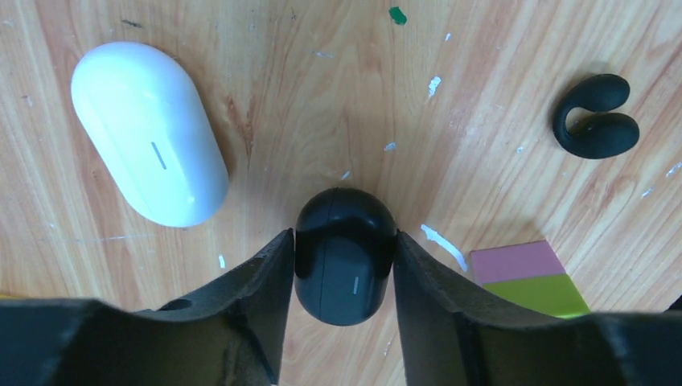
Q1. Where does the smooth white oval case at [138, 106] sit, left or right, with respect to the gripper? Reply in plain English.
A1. In the photo, the smooth white oval case at [138, 106] is found to the left of the gripper.

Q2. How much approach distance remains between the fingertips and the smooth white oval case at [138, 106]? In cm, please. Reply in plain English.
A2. In the pointing direction, the distance still to close between the jaws and the smooth white oval case at [138, 106] is 0.7 centimetres.

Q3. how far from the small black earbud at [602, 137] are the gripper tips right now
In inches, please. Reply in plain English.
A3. From the fingertips, the distance to the small black earbud at [602, 137] comes to 3.9 inches.

